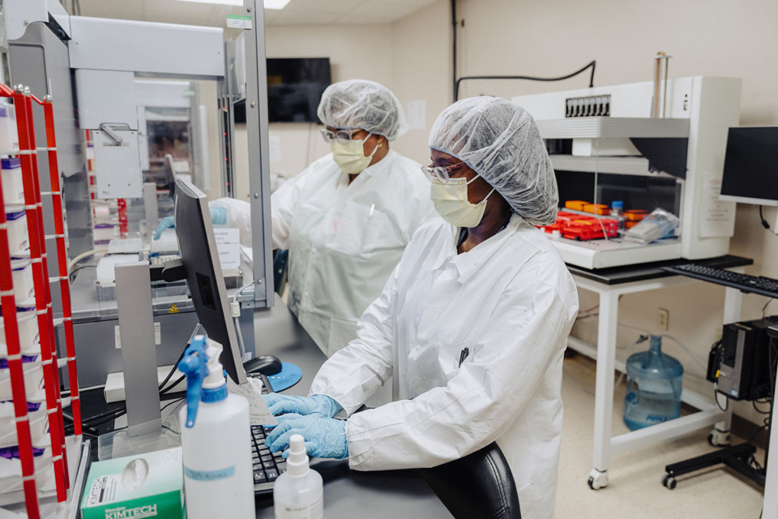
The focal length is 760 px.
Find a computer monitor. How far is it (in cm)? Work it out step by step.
Position in the image: (206, 273)
Edges: (180, 178), (235, 382)
Size in pixels = √((235 - 180)² + (382 - 178)²) = 211 px
Actual size ≈ 36.1 cm
Distance = focal length × actual size / size in pixels = 760 × 36.1 / 211 = 130.0 cm
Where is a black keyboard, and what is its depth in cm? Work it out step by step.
Position in the image: (264, 456)
Edges: (261, 377), (267, 493)
Size in pixels = √((267 - 261)² + (493 - 377)²) = 116 px
Actual size ≈ 20.2 cm
Distance = focal length × actual size / size in pixels = 760 × 20.2 / 116 = 132.3 cm
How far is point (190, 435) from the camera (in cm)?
102.5
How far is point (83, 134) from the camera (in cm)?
194.2
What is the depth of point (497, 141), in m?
1.620
